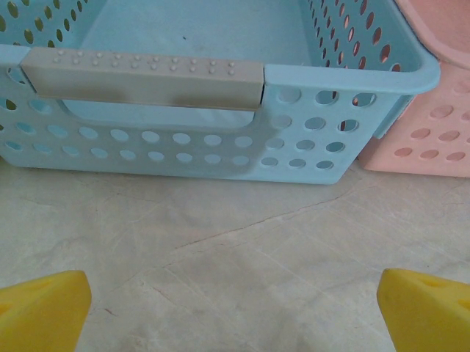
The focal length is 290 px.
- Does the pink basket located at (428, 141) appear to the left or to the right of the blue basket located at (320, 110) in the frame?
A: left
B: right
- B: right
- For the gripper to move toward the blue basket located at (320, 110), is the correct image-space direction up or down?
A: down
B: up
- B: up
